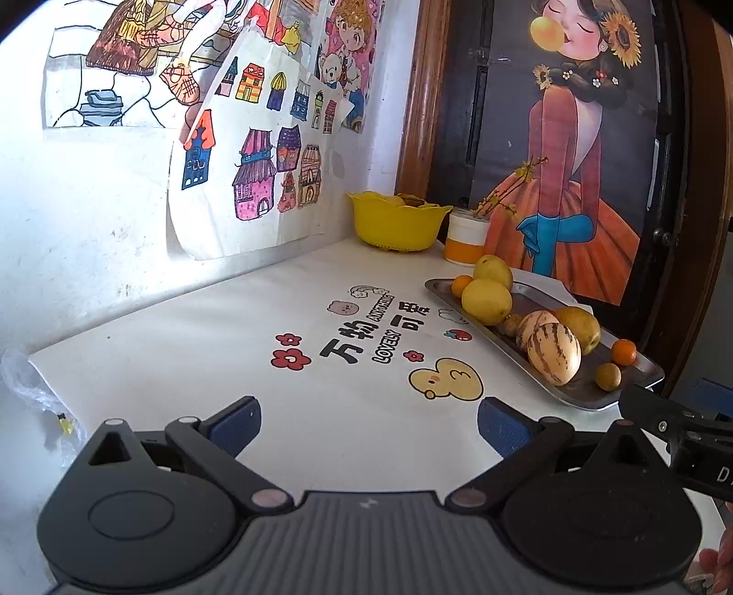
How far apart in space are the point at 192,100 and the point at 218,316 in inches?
8.20

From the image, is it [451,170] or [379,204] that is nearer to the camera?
[379,204]

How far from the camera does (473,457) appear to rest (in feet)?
0.607

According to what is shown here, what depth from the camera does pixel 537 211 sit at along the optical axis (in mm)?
883

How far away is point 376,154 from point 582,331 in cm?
63.2

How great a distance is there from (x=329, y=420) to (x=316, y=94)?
1.520 ft

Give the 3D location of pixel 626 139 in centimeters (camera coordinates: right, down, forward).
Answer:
(79.5, -55.2, 71.2)

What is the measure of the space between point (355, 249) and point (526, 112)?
27.08 inches

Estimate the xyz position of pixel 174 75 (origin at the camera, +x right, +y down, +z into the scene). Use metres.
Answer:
(-0.169, -0.211, 0.202)

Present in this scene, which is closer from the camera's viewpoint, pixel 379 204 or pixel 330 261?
pixel 330 261

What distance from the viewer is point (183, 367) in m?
0.204

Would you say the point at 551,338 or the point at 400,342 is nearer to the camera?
the point at 551,338

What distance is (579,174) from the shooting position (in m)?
0.805

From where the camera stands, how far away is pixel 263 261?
442 millimetres

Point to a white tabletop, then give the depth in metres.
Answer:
(192, 347), 0.228 metres

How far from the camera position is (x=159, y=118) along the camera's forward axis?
21.1 centimetres

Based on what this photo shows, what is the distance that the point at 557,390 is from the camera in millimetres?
242

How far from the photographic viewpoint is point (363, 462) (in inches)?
6.82
